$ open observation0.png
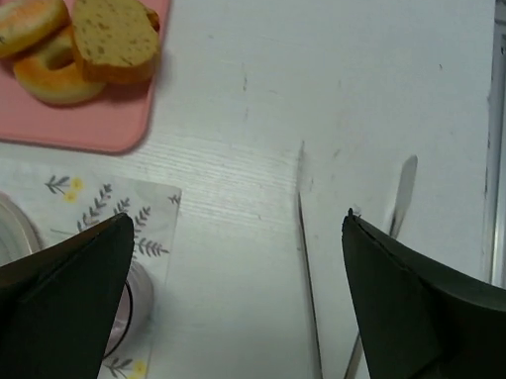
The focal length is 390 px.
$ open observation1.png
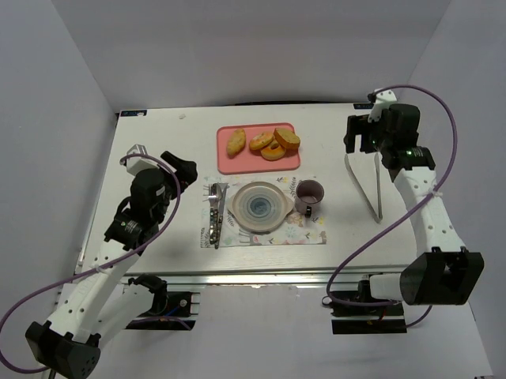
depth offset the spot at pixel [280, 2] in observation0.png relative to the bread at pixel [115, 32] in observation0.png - 70 mm
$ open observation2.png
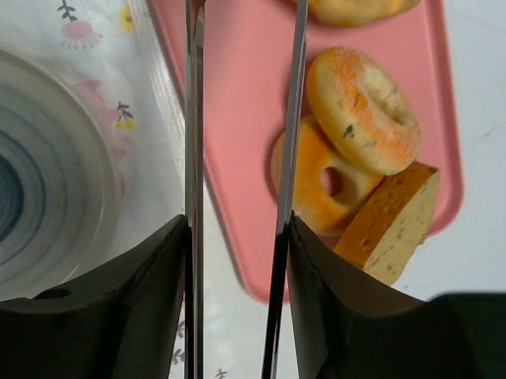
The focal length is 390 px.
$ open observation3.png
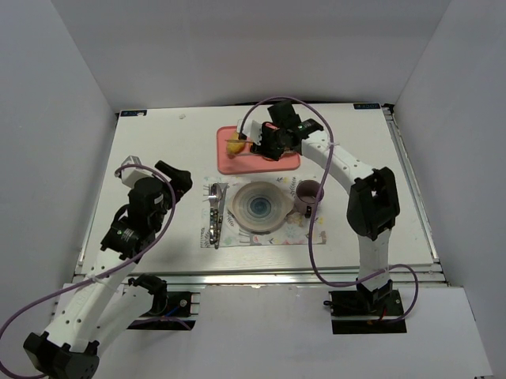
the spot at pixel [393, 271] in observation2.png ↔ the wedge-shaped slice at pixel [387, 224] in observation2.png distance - 61 mm
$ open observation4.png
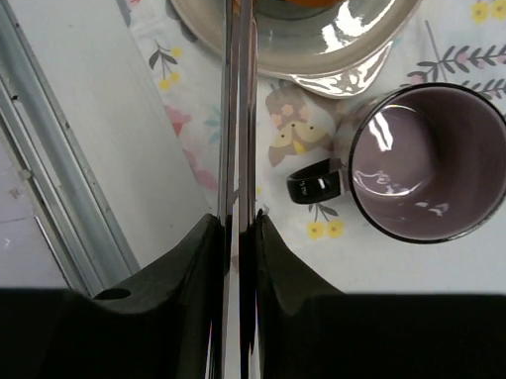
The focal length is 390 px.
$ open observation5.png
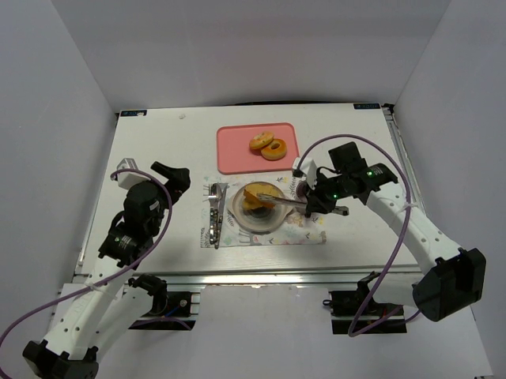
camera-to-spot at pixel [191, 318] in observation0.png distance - 386 mm
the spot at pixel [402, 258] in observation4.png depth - 308 mm
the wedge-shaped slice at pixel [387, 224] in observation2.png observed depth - 262 mm
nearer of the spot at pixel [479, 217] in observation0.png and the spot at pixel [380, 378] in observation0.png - The spot at pixel [380, 378] in observation0.png
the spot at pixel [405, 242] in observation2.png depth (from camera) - 295 mm
